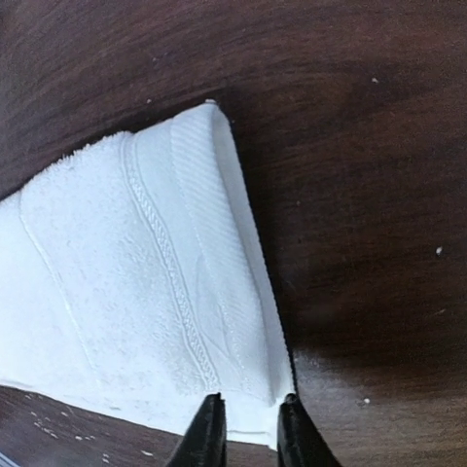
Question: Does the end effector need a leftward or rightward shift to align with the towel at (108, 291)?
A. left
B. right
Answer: A

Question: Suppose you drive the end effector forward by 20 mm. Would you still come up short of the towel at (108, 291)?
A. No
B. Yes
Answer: B

